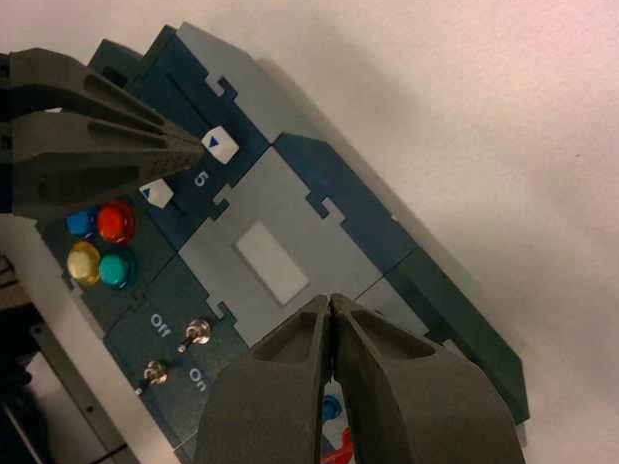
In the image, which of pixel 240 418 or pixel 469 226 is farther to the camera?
pixel 469 226

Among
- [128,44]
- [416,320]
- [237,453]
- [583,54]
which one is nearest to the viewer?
[237,453]

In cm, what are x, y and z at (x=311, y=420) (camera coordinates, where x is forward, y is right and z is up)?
(6.9, 0.0, -3.1)

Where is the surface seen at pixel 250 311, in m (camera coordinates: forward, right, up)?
(0.266, -0.037, -0.050)

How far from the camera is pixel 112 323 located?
314 millimetres

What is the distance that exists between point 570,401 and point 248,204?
24.3 centimetres

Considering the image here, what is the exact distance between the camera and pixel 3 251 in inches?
19.57

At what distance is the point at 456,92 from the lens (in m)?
0.283

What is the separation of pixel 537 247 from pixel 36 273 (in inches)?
19.69

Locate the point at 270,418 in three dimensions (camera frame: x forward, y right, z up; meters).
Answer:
(0.070, -0.006, -0.031)

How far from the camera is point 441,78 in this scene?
0.286 m

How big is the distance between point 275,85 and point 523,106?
0.571 ft

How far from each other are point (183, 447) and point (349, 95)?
281 mm

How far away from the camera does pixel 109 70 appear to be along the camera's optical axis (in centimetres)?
29.5

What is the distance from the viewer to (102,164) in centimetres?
17.3

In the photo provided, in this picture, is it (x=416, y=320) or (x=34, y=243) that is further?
(x=34, y=243)

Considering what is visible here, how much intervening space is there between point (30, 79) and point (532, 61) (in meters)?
0.271

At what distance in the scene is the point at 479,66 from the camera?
276 millimetres

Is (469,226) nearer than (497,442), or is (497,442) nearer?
(497,442)

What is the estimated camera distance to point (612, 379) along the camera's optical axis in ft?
0.863

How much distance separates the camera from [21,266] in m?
0.486

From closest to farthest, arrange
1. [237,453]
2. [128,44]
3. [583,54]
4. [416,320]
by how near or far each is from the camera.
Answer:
1. [237,453]
2. [416,320]
3. [583,54]
4. [128,44]

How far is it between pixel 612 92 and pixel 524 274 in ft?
0.394
